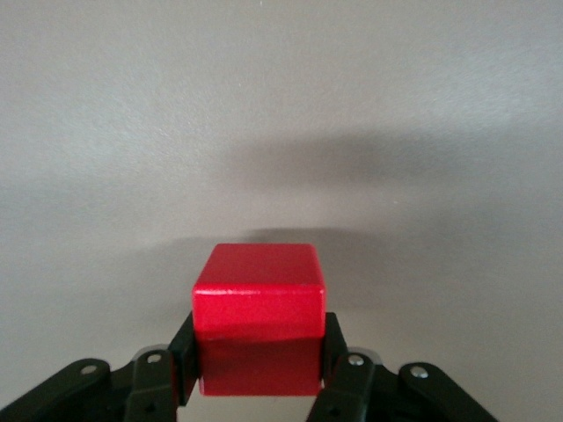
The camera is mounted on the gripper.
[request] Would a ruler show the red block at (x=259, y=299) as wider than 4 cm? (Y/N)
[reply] Y
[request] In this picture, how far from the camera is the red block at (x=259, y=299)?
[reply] It's roughly 0.132 m from the lens.
